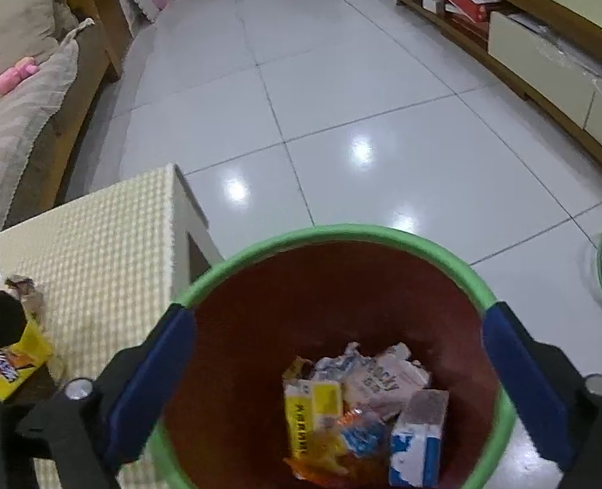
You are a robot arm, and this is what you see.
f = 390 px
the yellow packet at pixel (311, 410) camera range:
14.6 inches
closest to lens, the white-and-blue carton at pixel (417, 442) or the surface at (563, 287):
the white-and-blue carton at pixel (417, 442)
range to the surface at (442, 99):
43.1 inches
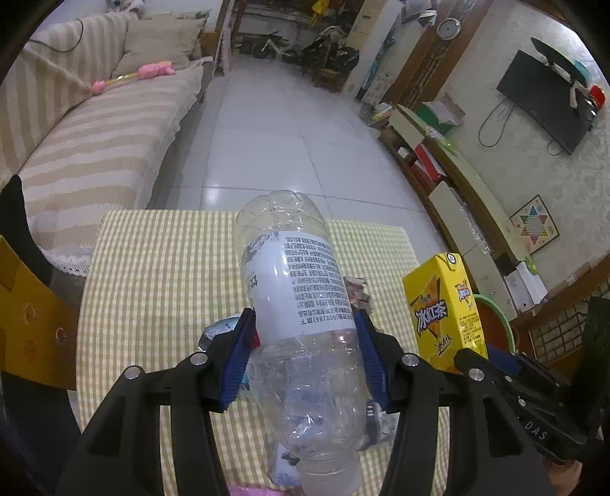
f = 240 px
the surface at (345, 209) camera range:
44.1 inches
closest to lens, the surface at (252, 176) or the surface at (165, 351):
the surface at (165, 351)
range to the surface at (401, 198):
54.1 inches
